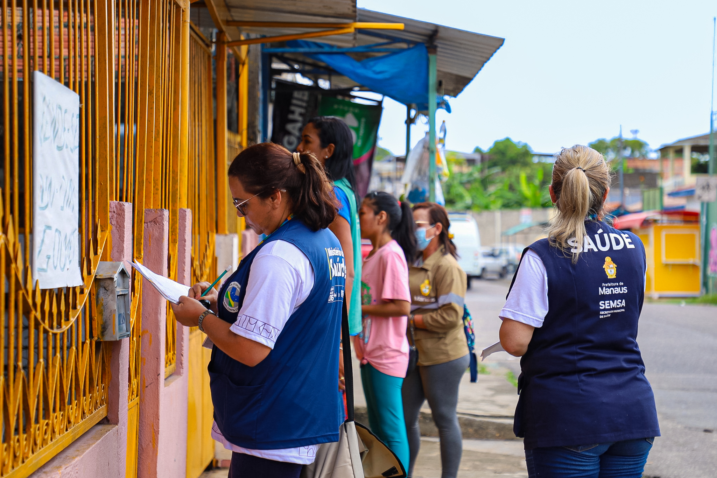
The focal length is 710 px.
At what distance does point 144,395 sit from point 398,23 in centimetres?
362

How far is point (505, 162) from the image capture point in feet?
201

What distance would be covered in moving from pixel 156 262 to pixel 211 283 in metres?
1.48

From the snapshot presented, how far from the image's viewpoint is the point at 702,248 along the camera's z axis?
73.6 feet

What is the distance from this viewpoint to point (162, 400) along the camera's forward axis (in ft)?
9.67

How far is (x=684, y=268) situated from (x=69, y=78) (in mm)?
23589

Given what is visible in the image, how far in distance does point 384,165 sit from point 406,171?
59617 mm

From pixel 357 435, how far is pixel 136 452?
1021 millimetres

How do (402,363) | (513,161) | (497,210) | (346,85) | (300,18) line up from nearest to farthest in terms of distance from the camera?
(402,363) → (300,18) → (346,85) → (497,210) → (513,161)

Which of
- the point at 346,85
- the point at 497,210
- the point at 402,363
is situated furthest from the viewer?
the point at 497,210

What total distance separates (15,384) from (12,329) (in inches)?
5.9

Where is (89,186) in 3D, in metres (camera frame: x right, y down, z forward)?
(-0.91, -0.18, 2.39)

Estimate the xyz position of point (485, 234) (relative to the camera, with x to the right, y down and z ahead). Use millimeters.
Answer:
(7381, -272, 40983)

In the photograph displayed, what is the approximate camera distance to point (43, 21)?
6.56 feet

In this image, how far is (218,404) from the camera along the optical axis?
2198 mm

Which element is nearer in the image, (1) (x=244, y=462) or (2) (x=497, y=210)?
(1) (x=244, y=462)

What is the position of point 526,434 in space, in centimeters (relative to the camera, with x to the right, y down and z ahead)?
(57, 66, 237)

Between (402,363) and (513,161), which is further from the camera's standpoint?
(513,161)

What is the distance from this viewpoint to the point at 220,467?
15.9ft

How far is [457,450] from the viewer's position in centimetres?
425

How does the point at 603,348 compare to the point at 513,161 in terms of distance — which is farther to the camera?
the point at 513,161

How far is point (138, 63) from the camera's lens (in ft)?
9.64

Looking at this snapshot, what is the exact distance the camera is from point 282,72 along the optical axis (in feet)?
26.0
